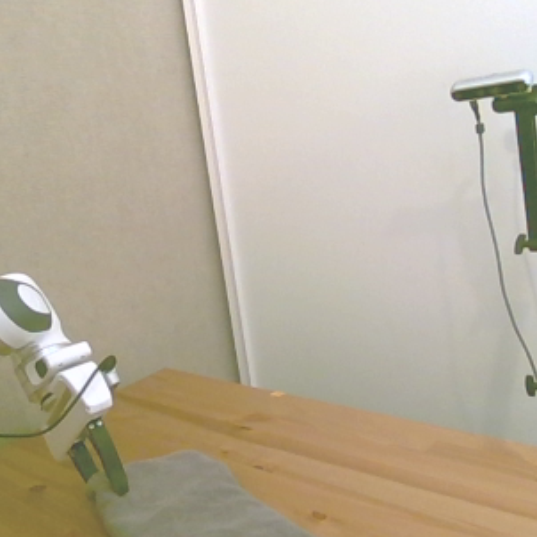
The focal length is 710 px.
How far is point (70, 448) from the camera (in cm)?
98.9
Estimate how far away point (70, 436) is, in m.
0.960
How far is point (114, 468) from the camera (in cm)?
91.7
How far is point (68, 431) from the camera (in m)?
0.958
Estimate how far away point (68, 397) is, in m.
0.935
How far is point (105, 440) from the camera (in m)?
0.924
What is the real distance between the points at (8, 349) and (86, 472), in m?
0.206
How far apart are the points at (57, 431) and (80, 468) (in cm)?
6.2
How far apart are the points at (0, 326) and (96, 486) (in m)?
0.262
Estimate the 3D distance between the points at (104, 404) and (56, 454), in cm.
17.4
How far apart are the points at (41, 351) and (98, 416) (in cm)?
12.4
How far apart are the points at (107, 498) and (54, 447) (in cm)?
11.4
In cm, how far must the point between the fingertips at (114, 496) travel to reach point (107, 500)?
3.4
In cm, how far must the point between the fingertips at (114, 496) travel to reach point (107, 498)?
3.4
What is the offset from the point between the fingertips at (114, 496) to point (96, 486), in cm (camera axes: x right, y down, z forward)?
-3.1, -0.6, 3.0
